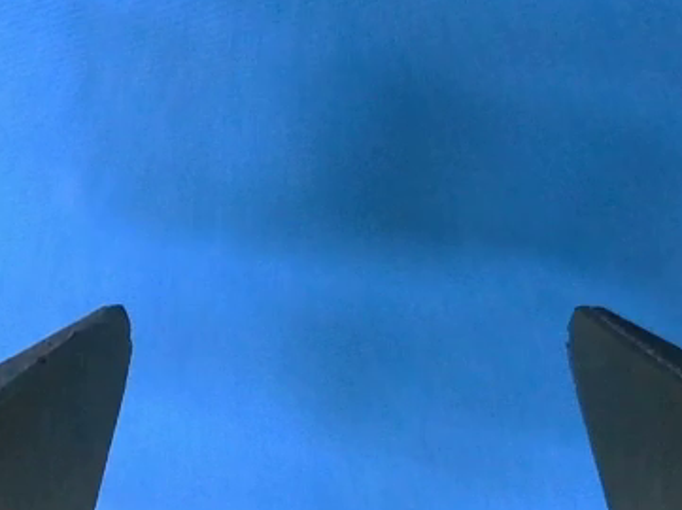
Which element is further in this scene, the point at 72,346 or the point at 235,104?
the point at 235,104

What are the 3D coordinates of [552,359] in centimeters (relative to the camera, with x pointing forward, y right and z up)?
(18.8, 5.3, -2.6)

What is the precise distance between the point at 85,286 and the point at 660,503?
161mm

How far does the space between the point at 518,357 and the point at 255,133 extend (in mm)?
87

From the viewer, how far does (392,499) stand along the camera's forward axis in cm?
23.1

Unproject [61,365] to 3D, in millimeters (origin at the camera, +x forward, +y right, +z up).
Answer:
(117, -43, -17)

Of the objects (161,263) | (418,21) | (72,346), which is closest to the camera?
(72,346)

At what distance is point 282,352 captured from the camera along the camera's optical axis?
0.683 ft

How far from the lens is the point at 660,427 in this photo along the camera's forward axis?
108 millimetres

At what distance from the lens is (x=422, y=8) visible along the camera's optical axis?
5.82 inches

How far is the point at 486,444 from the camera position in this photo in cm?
20.9

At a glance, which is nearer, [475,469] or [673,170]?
[673,170]

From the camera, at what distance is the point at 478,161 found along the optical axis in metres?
0.16

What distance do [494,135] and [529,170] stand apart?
1.2 centimetres

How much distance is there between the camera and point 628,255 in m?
0.17

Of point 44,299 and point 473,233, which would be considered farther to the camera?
point 44,299

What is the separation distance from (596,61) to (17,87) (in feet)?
0.45

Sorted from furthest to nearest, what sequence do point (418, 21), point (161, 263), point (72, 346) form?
1. point (161, 263)
2. point (418, 21)
3. point (72, 346)

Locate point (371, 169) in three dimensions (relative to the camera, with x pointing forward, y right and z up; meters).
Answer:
(0.171, 0.007, 0.020)

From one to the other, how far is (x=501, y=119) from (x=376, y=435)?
10.4 centimetres

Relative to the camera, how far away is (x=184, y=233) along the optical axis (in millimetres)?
194

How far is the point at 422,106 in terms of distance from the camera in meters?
0.16

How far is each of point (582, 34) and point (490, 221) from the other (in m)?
0.05
